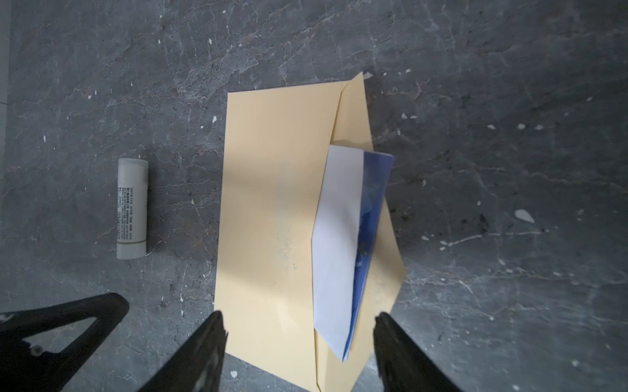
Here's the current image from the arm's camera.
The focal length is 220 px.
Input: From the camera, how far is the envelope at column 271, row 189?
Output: approximately 18.2 centimeters
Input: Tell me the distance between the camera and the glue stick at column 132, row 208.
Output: approximately 22.4 centimeters
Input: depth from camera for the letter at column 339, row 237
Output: approximately 15.5 centimeters
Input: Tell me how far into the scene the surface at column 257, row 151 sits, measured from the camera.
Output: approximately 18.7 centimeters
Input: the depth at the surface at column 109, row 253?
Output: approximately 27.2 centimeters
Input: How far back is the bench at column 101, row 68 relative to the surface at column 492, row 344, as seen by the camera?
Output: approximately 14.7 centimeters
